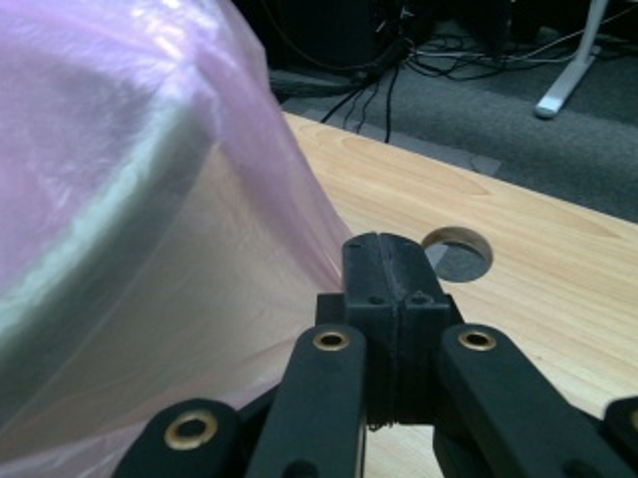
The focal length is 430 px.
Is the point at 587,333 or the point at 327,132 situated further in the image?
the point at 327,132

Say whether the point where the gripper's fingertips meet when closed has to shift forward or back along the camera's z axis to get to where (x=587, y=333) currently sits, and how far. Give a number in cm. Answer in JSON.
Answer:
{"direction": "forward", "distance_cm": 13.1}

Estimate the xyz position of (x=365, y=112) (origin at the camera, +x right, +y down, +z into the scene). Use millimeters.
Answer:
(171, -455, 1550)

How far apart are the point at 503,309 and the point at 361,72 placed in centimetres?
150.7

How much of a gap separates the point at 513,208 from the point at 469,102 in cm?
134.2

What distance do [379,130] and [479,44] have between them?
0.657m

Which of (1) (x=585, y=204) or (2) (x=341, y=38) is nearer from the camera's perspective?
(1) (x=585, y=204)

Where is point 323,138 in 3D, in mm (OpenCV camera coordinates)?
(5, -92, 399)

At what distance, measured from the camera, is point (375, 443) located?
220mm

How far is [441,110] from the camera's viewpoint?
1.497 metres

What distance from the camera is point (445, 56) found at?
171.3cm

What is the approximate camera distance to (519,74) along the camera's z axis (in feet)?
5.166

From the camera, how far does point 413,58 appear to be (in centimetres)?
172.6

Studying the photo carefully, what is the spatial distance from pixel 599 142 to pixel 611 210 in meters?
0.293

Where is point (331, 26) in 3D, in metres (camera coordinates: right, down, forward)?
(0.047, -0.717, 1.458)

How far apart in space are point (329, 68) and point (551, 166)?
836 millimetres

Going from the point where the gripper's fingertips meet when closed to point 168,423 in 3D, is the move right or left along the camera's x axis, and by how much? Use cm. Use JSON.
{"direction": "left", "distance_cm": 3.5}

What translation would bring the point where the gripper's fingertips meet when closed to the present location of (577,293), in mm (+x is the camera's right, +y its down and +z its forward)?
(145, 28, 148)

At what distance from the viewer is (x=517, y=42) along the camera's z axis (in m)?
1.679

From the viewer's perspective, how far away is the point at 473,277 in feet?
0.918

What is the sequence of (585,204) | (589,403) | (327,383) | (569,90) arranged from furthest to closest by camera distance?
(569,90) → (585,204) → (589,403) → (327,383)

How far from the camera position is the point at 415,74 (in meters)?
1.668

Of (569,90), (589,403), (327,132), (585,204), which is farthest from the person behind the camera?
(569,90)

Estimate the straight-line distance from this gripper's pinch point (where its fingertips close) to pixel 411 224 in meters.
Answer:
0.211

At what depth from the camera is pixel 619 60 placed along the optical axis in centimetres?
155.4
